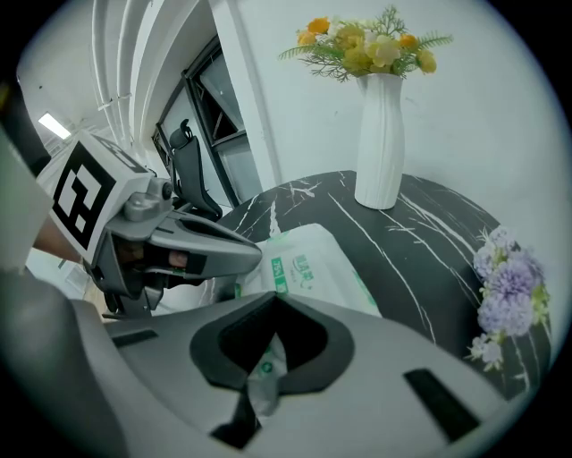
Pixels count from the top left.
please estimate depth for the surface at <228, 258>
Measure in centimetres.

11.5 centimetres

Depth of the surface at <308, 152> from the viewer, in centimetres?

52.0 centimetres

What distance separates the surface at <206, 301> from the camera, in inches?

6.6 inches

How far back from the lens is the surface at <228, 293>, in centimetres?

17.3 centimetres

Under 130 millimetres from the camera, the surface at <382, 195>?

no

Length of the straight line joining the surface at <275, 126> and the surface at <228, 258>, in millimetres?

634 millimetres

